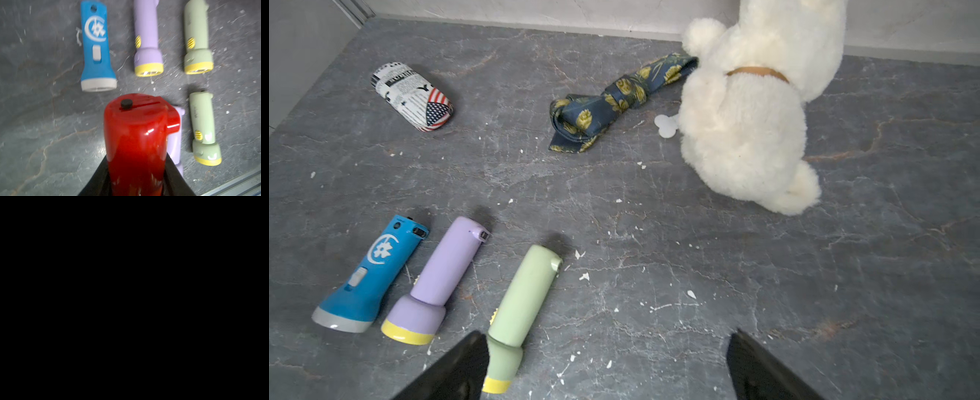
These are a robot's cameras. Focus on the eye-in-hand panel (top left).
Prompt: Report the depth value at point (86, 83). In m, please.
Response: 0.144 m

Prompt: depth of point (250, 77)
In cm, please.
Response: 25.1 cm

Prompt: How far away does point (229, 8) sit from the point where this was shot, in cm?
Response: 22.9 cm

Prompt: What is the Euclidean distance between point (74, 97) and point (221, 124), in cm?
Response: 30.9 cm

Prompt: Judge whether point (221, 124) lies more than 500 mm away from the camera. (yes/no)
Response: No

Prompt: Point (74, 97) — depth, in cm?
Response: 18.0 cm

